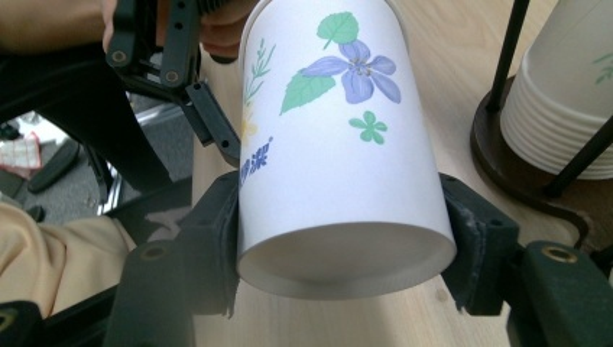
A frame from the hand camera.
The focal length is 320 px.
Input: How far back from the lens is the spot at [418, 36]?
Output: 27.2 cm
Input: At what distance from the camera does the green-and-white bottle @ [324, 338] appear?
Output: not in the image
